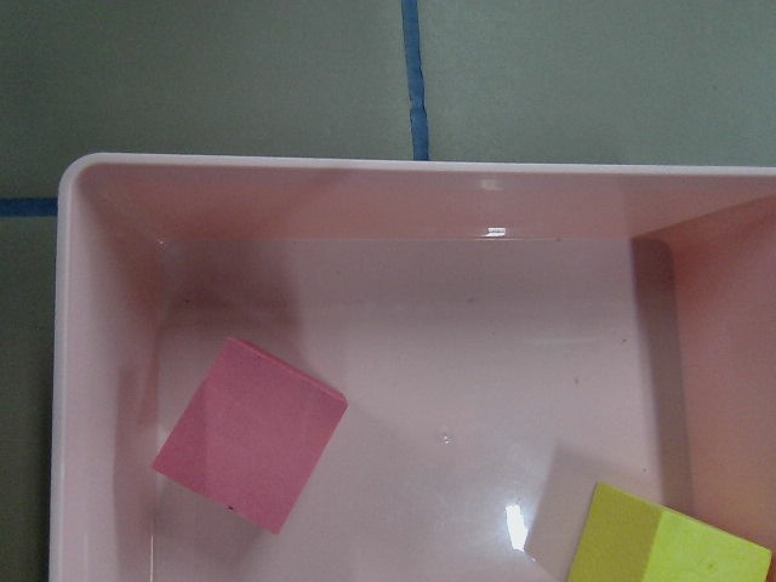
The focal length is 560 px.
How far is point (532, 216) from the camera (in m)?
0.296
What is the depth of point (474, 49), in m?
0.350
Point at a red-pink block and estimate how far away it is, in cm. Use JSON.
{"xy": [246, 443], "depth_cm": 24.3}
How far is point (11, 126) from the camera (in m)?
0.302
